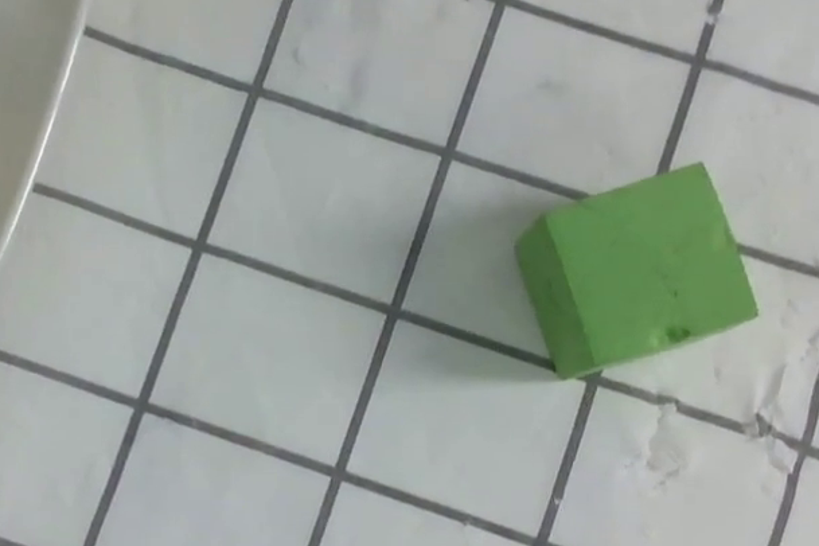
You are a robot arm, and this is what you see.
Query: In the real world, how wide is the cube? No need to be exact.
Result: Approx. 5 cm.
